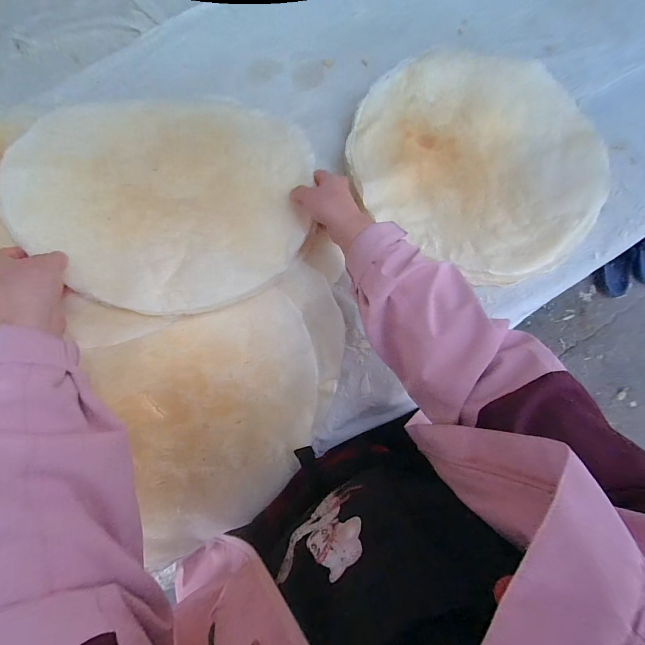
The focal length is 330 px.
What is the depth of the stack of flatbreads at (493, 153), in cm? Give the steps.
Edge pixels: (347, 167), (609, 167)
True size ≈ 38.5 cm
Size in the image = 609 − 347 = 262 px
Depth = focal length × true size / size in the image = 330 × 38.5 / 262 = 48.5 cm
